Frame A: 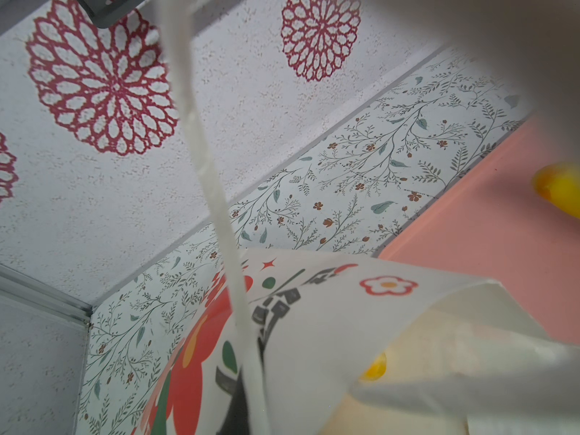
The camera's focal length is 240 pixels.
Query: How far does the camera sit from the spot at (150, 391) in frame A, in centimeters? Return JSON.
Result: {"answer_cm": 34.0}
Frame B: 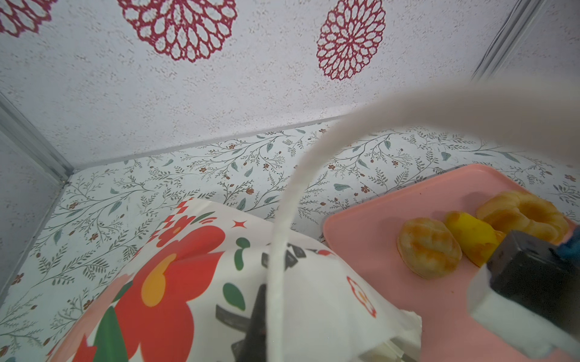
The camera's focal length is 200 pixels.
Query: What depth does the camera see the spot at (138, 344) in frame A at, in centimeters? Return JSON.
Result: {"answer_cm": 39.4}
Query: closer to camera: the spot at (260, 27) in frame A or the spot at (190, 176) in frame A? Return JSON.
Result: {"answer": "spot at (260, 27) in frame A"}
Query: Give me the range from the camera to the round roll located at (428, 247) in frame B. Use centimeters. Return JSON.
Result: {"answer_cm": 27.5}
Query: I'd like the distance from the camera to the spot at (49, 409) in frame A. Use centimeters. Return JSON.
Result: {"answer_cm": 38.0}
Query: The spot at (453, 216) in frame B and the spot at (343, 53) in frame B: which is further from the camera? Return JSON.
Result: {"answer": "spot at (343, 53) in frame B"}
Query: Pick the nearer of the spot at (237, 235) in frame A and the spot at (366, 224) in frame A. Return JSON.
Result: {"answer": "spot at (366, 224) in frame A"}
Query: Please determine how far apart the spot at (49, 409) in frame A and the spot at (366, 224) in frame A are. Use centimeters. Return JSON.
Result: {"answer_cm": 60.9}
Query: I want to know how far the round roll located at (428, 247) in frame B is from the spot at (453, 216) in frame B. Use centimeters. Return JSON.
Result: {"answer_cm": 9.7}
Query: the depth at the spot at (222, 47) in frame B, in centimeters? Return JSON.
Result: {"answer_cm": 42.9}
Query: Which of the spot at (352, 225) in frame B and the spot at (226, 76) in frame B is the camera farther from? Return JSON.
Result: {"answer": "spot at (226, 76) in frame B"}
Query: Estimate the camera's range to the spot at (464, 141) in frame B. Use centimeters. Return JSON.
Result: {"answer_cm": 48.1}
